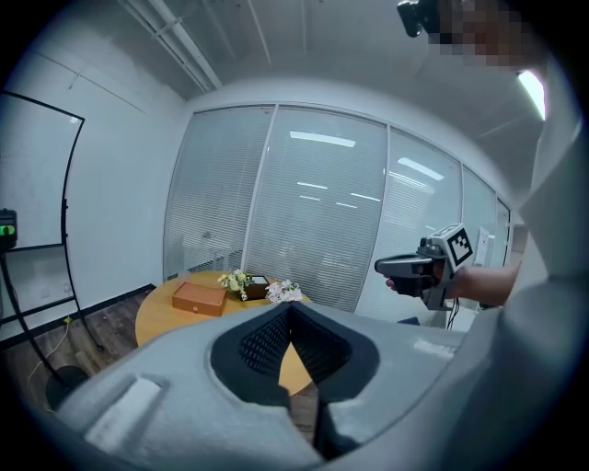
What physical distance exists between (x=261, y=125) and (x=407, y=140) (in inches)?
59.06

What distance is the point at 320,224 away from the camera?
1.165 meters

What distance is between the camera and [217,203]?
4.151 ft

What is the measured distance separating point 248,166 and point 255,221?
21.12 inches

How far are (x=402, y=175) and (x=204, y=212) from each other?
6.529ft

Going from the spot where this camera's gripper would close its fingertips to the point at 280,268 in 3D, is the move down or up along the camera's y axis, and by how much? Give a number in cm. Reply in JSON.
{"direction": "down", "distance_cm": 25.3}

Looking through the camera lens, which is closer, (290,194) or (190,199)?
(290,194)

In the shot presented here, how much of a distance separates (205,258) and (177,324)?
0.991 m

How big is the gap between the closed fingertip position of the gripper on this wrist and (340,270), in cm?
116.8

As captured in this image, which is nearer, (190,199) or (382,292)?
(382,292)

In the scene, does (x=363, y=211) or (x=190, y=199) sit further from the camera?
(x=190, y=199)

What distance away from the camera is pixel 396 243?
1097 mm

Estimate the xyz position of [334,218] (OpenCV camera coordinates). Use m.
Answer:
(0.351, -0.134, 1.150)

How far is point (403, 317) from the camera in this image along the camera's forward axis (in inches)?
43.64

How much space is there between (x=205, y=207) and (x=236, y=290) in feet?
3.315

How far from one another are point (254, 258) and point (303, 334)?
122.1 centimetres

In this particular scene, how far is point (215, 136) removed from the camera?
4.026 ft

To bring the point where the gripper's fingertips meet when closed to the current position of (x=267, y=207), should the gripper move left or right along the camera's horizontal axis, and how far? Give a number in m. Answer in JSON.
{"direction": "left", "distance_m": 0.236}

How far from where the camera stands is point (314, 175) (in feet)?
3.753

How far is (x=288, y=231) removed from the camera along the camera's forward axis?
1196 mm

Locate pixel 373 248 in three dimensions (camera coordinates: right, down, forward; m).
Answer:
(0.707, 0.130, 1.128)

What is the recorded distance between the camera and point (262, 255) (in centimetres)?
123.5

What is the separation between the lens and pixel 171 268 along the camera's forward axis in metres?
1.397

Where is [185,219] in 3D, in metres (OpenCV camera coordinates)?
(-1.199, -0.165, 1.321)

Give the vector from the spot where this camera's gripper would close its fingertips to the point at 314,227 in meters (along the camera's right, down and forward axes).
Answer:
(0.171, -0.109, 1.062)
